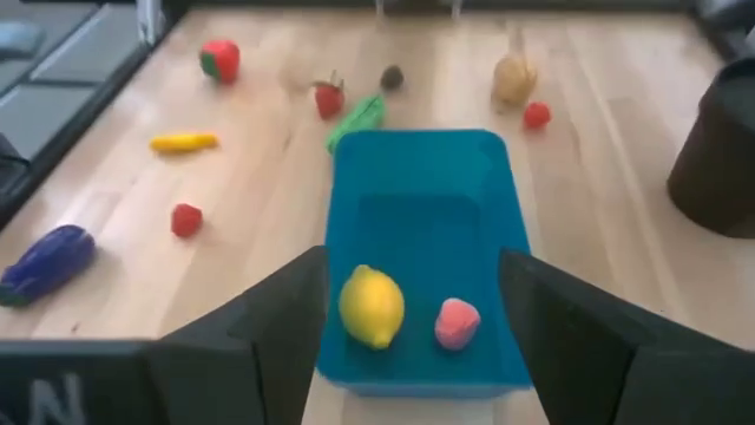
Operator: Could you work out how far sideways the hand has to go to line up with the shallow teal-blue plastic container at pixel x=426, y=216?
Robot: Right 1.3 inches
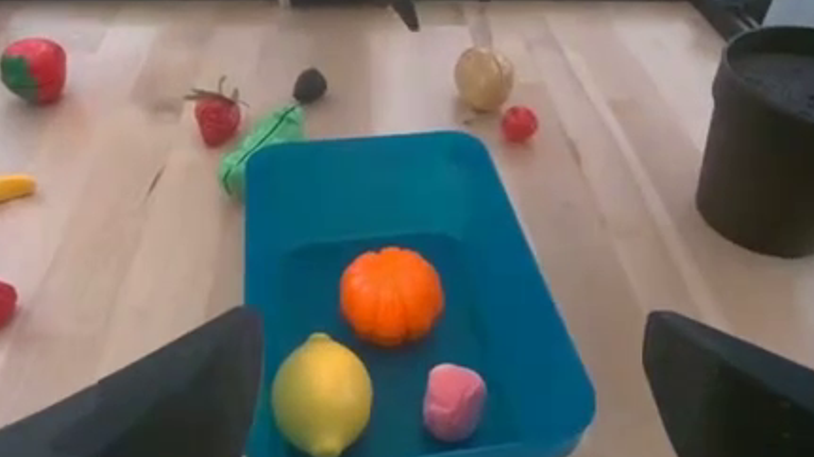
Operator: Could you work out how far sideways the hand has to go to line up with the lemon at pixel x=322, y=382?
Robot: Left 1.6 inches
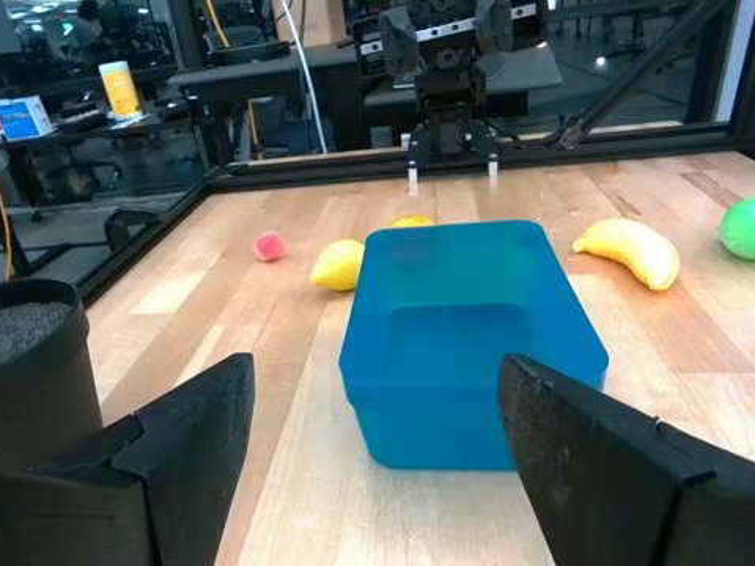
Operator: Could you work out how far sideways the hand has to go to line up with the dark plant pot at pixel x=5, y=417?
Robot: Left 6.9 inches
